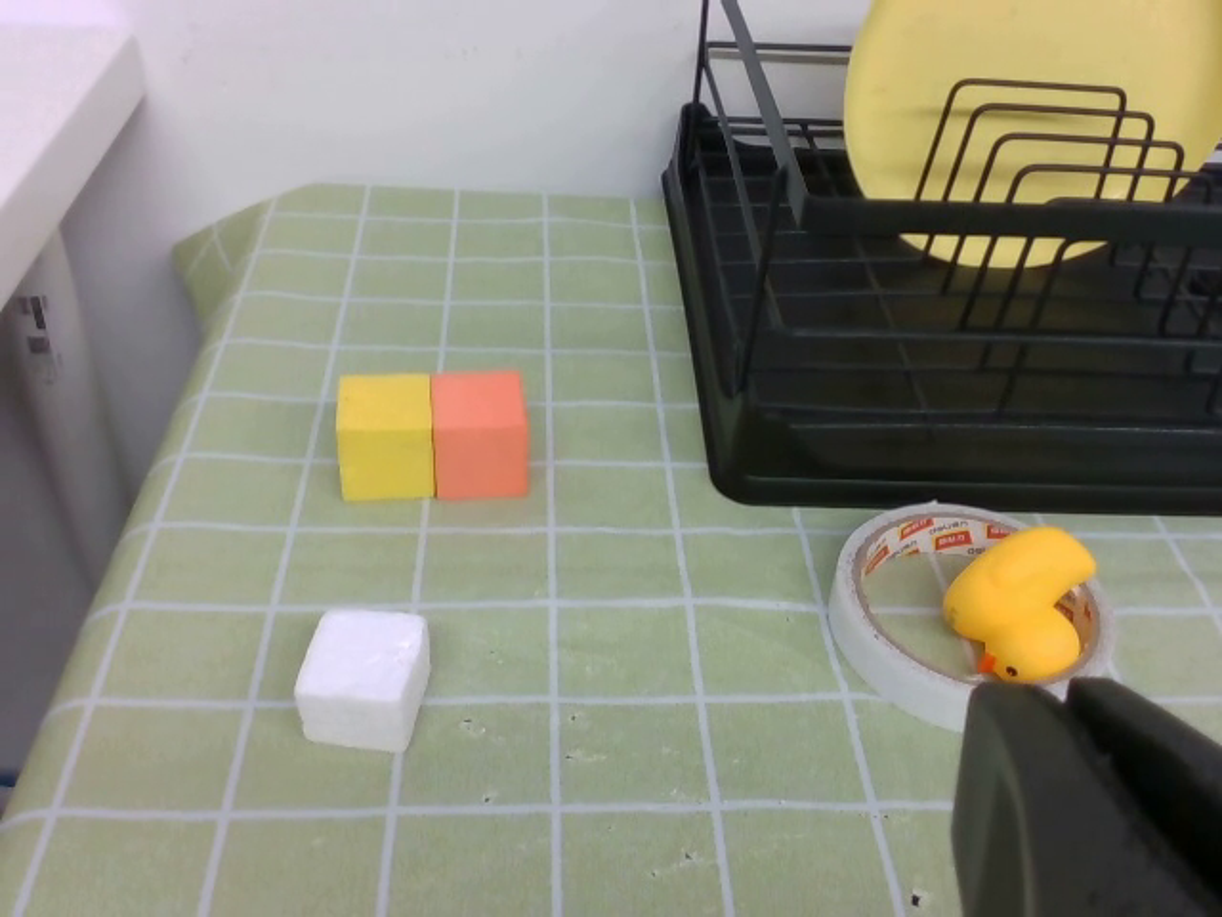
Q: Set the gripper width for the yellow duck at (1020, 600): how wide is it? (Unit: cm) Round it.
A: About 5 centimetres
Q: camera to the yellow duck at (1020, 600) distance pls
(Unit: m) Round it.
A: About 0.40 metres
